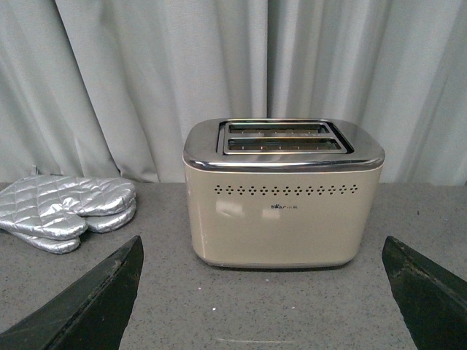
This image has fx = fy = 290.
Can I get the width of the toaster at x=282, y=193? About 231 millimeters
